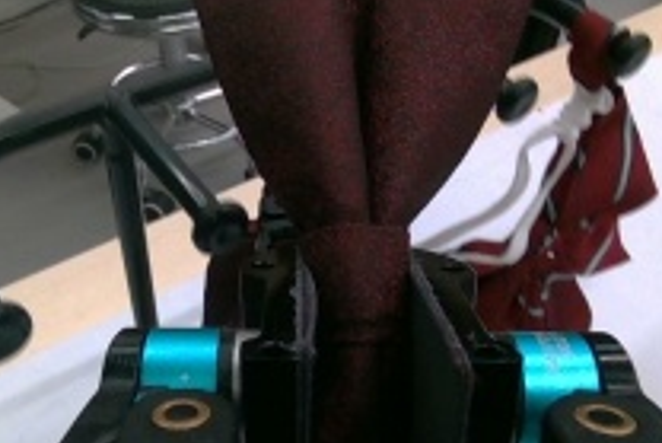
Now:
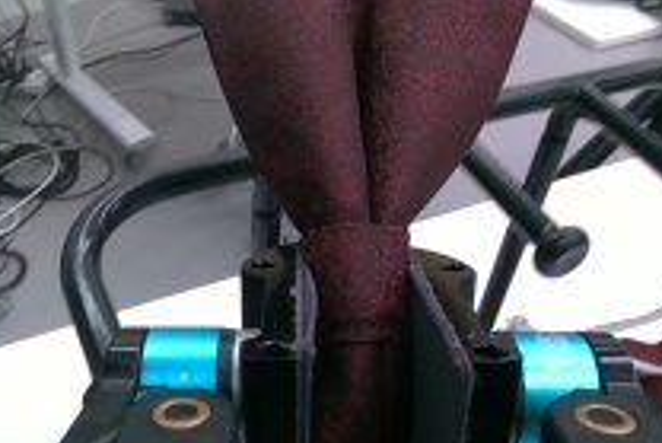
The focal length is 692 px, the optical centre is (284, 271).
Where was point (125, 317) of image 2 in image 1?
[9, 292]
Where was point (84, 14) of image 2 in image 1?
out of view
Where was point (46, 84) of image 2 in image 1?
out of view
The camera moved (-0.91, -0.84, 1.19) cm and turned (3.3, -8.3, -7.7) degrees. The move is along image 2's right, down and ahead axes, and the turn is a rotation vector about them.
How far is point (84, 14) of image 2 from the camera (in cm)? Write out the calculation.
Match in image 1: out of view, so can't triangulate
Estimated depth ≈ 212.6 cm
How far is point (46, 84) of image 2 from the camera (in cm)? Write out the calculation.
Match in image 1: out of view, so can't triangulate
Estimated depth ≈ 178.0 cm
